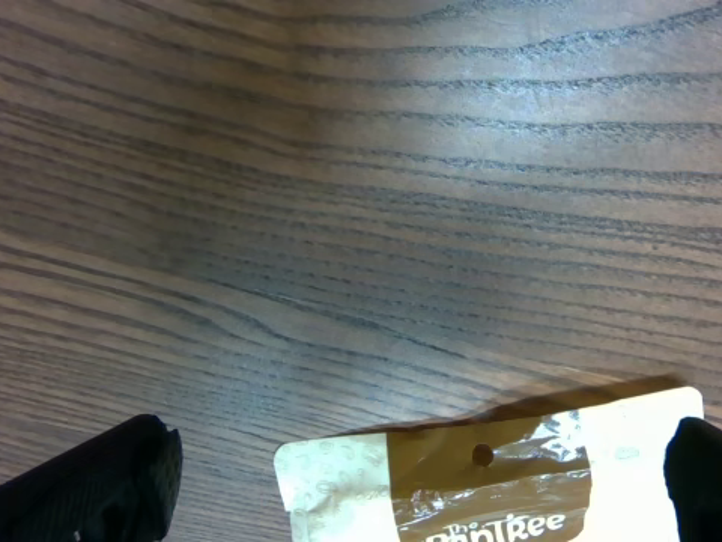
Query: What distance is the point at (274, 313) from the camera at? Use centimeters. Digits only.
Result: 17
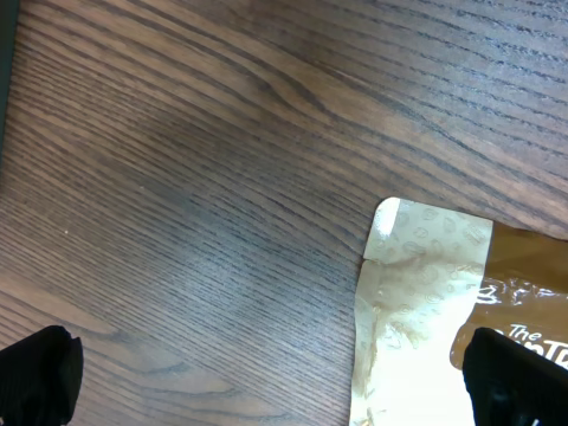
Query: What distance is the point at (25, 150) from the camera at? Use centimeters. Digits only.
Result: 18
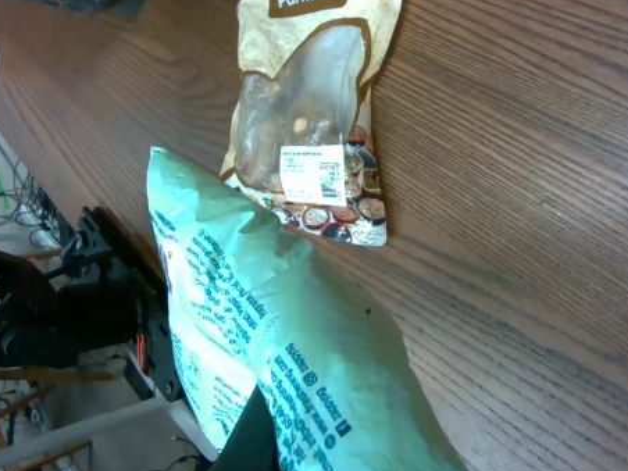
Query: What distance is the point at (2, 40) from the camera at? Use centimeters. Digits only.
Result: 74
